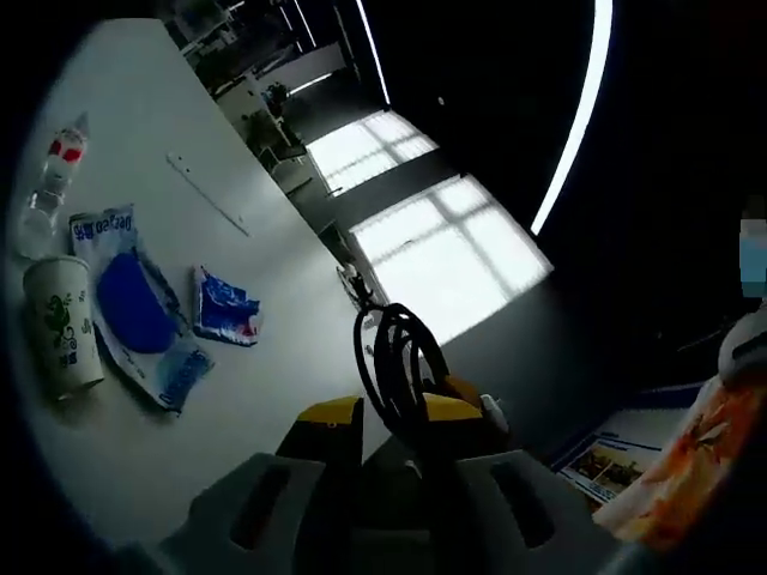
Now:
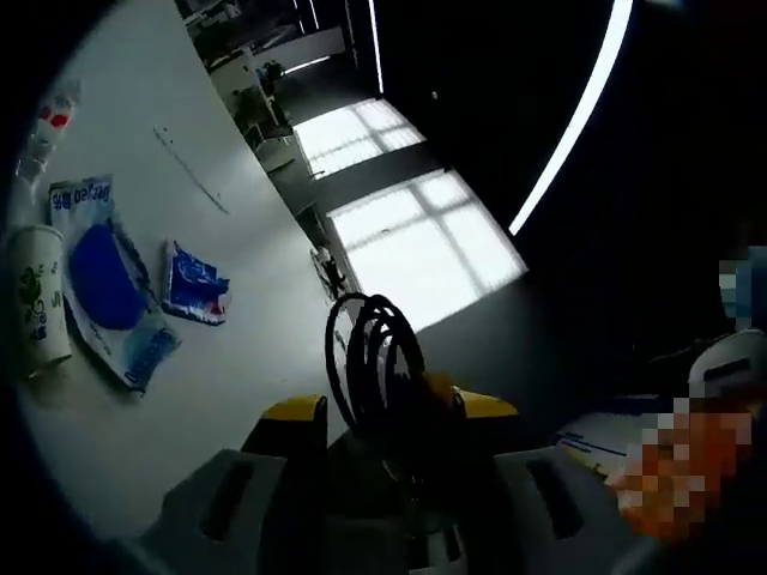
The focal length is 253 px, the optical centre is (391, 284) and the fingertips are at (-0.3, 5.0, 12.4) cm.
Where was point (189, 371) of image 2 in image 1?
[223, 392]
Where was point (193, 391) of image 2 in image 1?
[227, 410]
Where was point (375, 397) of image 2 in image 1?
[409, 404]
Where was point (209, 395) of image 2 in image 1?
[243, 414]
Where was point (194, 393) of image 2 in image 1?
[229, 413]
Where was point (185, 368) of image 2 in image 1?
[218, 389]
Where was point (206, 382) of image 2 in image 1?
[240, 402]
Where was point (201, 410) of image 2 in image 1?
[236, 428]
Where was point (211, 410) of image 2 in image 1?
[245, 428]
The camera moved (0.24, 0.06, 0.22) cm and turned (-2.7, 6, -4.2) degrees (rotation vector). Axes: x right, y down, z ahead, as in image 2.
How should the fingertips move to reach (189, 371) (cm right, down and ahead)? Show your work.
Same point in image 1: (223, 392)
Lens distortion: too large to triangulate
Depth by eye ≈ 21.3 cm
Right of the camera ≈ -23.7 cm
Down from the camera ≈ 10.3 cm
From the fingertips = (right, down, depth) - fingertips = (-23.7, 10.3, 21.3) - (-0.3, 5.0, 12.4) = (-23.4, 5.3, 8.9) cm
Would closing now pinch that exact spot? no
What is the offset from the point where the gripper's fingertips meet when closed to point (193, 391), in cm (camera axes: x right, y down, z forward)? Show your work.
Same point in image 1: (227, 410)
Lens distortion: too large to triangulate
Depth by eye ≈ 20.4 cm
Right of the camera ≈ -22.7 cm
Down from the camera ≈ 12.3 cm
From the fingertips = (right, down, depth) - fingertips = (-22.7, 12.3, 20.4) - (-0.3, 5.0, 12.4) = (-22.4, 7.3, 8.0) cm
Would closing now pinch that exact spot? no
